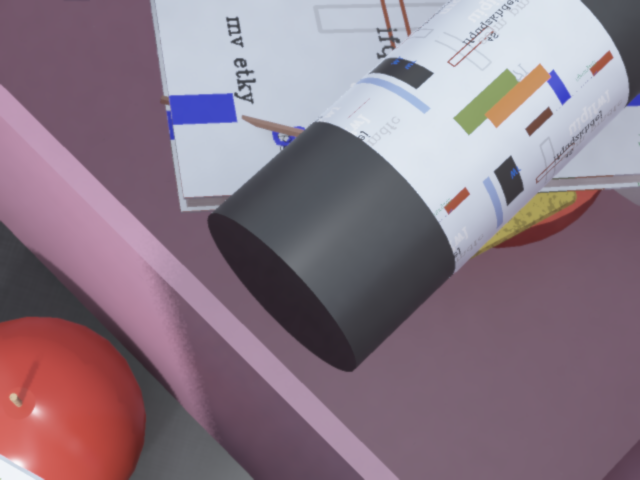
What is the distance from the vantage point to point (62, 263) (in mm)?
516

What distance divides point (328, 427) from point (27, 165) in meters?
0.12

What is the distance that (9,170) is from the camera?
43.4 cm

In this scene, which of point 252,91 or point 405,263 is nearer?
point 405,263

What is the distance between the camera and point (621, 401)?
56.1cm

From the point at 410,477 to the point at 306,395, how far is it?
22.1cm

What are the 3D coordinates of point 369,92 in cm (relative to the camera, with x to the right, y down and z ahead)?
(1.4, -4.1, 39.7)

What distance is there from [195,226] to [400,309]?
0.21 m

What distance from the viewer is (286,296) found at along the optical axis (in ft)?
1.30

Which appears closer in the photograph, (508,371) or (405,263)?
(405,263)

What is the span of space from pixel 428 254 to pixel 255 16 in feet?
0.43

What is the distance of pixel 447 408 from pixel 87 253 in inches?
7.32

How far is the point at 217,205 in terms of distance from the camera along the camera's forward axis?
0.45 metres

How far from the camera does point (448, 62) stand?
15.51 inches

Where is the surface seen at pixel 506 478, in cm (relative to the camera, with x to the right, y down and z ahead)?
(7.3, 9.3, 55.1)

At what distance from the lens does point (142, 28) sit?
0.61m

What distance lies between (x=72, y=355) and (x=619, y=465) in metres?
0.20

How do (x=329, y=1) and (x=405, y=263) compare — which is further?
(x=329, y=1)

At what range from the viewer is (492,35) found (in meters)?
0.40

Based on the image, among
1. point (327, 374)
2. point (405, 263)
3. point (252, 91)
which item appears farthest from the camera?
point (327, 374)

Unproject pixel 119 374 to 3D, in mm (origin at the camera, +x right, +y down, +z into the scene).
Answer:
(-72, 49, 510)

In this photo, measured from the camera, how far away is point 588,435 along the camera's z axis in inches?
21.91

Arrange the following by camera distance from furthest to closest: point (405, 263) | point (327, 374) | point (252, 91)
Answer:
1. point (327, 374)
2. point (252, 91)
3. point (405, 263)
